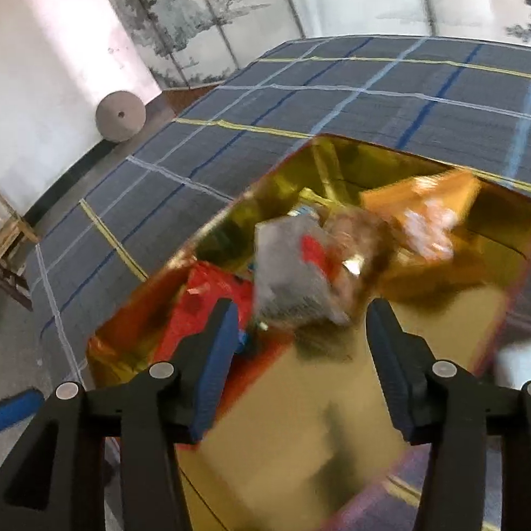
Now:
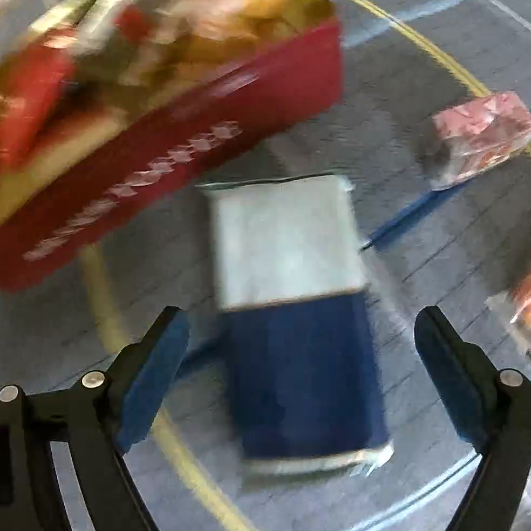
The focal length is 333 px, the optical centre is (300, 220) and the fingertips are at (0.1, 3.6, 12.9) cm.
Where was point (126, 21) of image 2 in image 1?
[312, 255]
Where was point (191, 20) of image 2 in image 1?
[410, 244]
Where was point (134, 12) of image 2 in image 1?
[316, 244]
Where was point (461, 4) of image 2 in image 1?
[529, 138]
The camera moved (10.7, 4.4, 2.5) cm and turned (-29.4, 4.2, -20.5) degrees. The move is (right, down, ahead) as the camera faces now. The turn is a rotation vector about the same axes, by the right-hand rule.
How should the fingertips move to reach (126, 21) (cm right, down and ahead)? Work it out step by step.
Match in image 1: (312, 255)
Lens distortion: too large to triangulate
Depth by eye ≈ 14.6 cm
Right of the camera ≈ -10.0 cm
Down from the camera ≈ -11.4 cm
From the fingertips = (right, down, depth) - fingertips = (-10.0, -11.4, 14.6) - (0.1, 3.6, 12.9) = (-10.1, -15.0, 1.7) cm
If I closed now, would that point be between the fingertips? no
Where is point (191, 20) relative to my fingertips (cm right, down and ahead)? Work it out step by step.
Match in image 1: (410, 244)
Lens distortion: too large to triangulate
Depth by eye ≈ 13.5 cm
Right of the camera ≈ -5.3 cm
Down from the camera ≈ -9.8 cm
From the fingertips = (right, down, depth) - fingertips = (-5.3, -9.8, 13.5) - (0.1, 3.6, 12.9) = (-5.4, -13.4, 0.6) cm
If I closed now, would that point be between the fingertips? no
